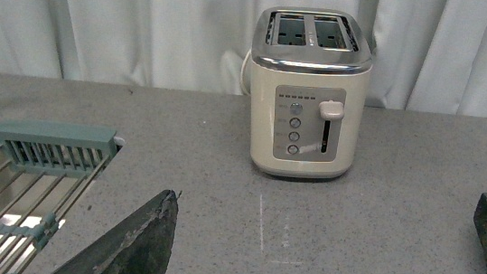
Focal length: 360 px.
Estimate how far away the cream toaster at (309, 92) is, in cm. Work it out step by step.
Physical span ≈ 14.3 cm
Endpoints: (251, 90), (365, 94)
Apparent span = √((365 − 251)² + (94 − 90)²) = 114 px
Distance from the camera = focal length × physical span / apparent span = 360 × 14.3 / 114 = 45.2 cm
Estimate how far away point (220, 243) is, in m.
0.418
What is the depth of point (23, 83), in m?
0.734
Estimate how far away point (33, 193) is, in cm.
55.8
